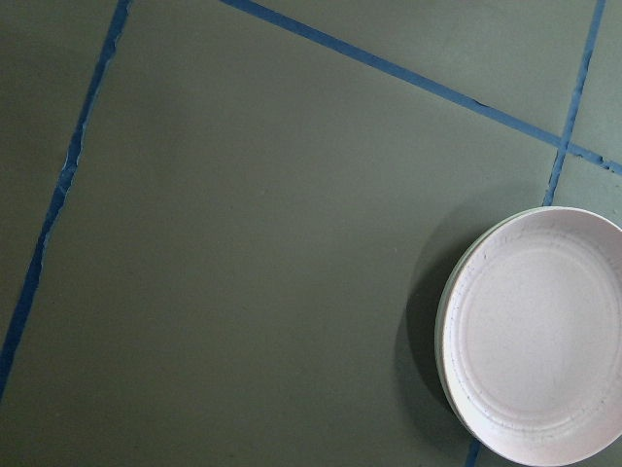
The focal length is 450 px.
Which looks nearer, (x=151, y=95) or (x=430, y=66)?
(x=151, y=95)

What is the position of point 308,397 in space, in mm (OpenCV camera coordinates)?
(-2, 135, 379)

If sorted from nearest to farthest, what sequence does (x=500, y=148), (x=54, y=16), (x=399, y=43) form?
1. (x=54, y=16)
2. (x=399, y=43)
3. (x=500, y=148)

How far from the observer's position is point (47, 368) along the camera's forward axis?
1.083 feet

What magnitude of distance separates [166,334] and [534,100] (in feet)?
1.271

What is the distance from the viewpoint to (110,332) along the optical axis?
34.0 cm

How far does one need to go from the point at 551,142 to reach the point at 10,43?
46.0 cm

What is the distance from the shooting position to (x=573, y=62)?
0.434 metres

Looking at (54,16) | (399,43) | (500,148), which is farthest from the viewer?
(500,148)

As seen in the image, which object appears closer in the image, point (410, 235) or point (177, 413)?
point (177, 413)

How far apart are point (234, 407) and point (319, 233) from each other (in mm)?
156

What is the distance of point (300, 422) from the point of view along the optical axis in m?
0.378

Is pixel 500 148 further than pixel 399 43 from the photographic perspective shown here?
Yes

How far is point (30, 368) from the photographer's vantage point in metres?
0.328

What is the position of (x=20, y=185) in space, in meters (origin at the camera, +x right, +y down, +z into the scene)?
(-0.209, -0.037, 0.324)

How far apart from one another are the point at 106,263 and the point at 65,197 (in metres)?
0.056

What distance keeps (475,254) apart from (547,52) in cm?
21.4

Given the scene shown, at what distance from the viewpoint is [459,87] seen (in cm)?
40.5

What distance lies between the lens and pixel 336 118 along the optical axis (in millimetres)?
378

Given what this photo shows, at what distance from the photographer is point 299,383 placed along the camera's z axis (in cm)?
37.7

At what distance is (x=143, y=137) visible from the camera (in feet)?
1.125

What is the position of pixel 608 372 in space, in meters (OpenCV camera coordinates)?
(0.286, 0.131, 0.433)

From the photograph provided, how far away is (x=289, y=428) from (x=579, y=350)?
0.931ft
